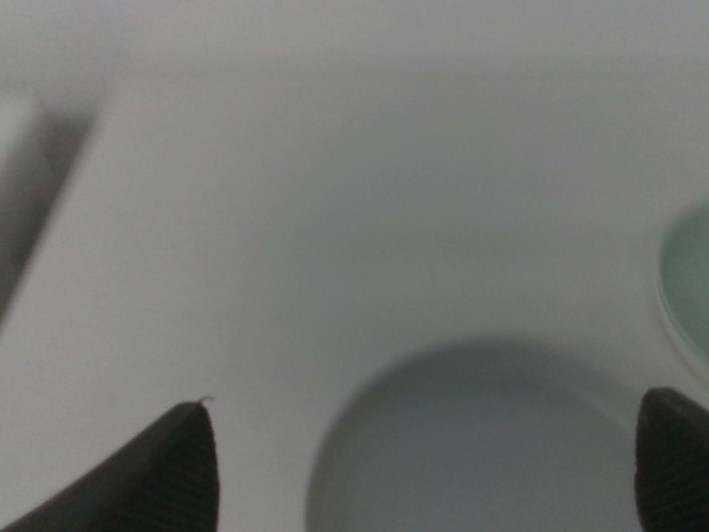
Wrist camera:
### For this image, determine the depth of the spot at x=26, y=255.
21.2 in

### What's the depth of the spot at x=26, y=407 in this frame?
14.7 in

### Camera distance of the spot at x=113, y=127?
21.9 in

